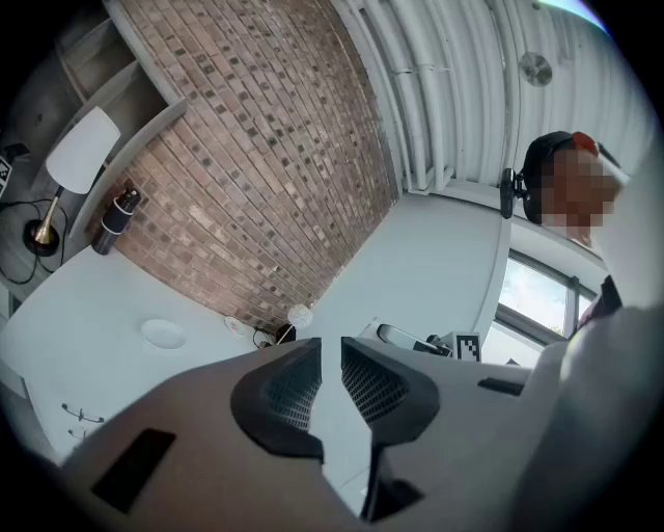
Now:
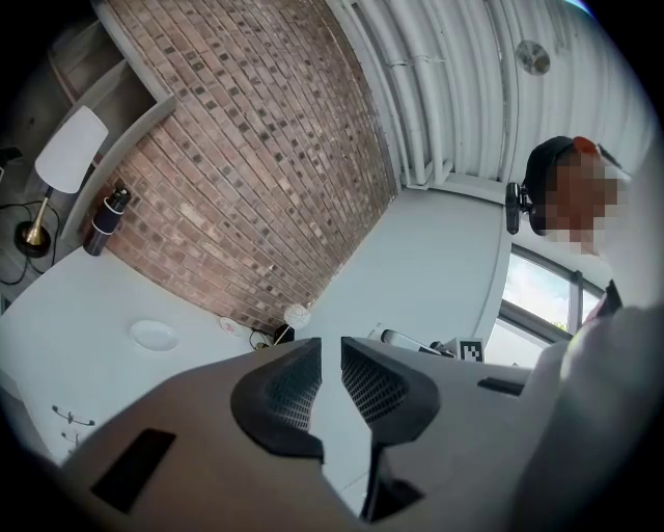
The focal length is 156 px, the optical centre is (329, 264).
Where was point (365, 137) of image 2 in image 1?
[369, 143]
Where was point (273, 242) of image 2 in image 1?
[278, 244]
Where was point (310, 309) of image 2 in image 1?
[313, 309]
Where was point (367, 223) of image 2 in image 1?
[369, 227]
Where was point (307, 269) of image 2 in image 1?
[310, 271]
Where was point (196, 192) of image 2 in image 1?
[205, 195]
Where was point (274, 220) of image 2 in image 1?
[279, 223]
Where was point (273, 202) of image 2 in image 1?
[279, 205]
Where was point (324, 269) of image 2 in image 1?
[326, 271]
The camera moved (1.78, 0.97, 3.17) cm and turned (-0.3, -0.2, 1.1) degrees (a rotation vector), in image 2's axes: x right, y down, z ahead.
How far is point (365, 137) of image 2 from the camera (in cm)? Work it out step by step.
Match in image 1: (369, 143)
Lens distortion: too large to triangulate
Depth by eye ≈ 97.8 cm
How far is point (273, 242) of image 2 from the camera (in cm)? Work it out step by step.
Match in image 1: (278, 244)
Lens distortion: small
Without the rotation = (278, 244) rotated by (0.3, 0.2, -1.1) degrees = (278, 244)
Disparity in x = 278 − 273 = 5 px, too small to triangulate
Depth by eye ≈ 82.7 cm
